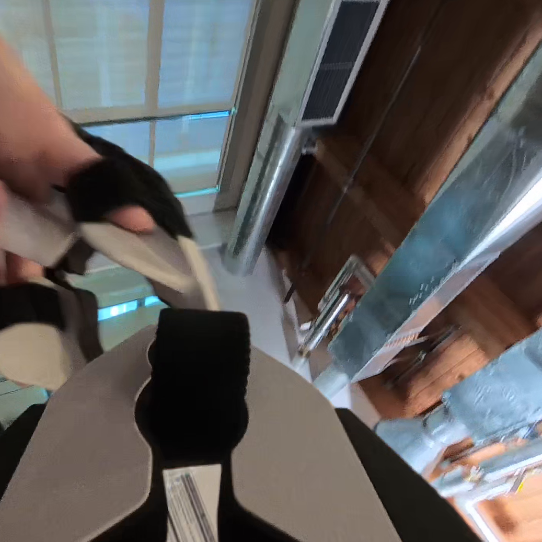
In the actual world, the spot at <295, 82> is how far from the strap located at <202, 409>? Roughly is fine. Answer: 2.9 m
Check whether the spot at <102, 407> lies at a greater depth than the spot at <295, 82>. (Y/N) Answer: N
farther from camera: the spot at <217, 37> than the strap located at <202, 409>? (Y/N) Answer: Y
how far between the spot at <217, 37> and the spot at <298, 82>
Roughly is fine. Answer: 0.9 m
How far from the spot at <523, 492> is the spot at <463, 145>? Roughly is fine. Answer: 2.2 m
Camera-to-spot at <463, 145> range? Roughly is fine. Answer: 2.9 m
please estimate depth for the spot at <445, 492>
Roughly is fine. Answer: 2.4 m
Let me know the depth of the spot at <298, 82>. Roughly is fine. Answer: 2.7 m
